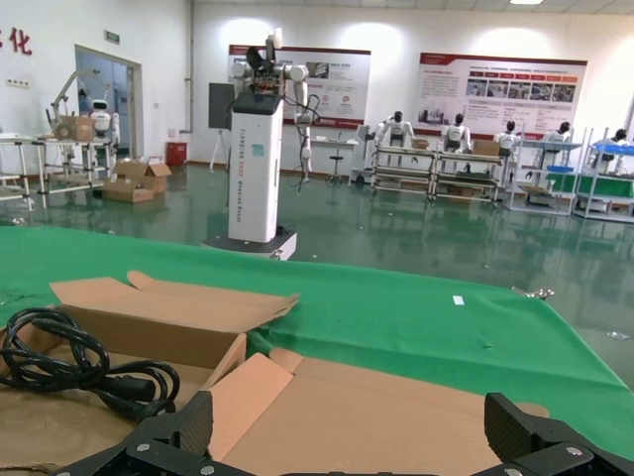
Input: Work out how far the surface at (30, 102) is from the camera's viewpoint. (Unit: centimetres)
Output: 470.1 centimetres
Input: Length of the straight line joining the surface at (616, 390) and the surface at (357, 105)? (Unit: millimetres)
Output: 6413 millimetres
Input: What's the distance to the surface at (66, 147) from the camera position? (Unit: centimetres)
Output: 489.6 centimetres
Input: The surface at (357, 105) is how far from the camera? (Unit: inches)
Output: 252.2 inches
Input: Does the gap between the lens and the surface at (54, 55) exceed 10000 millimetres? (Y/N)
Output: N
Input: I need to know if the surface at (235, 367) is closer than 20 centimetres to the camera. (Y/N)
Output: N
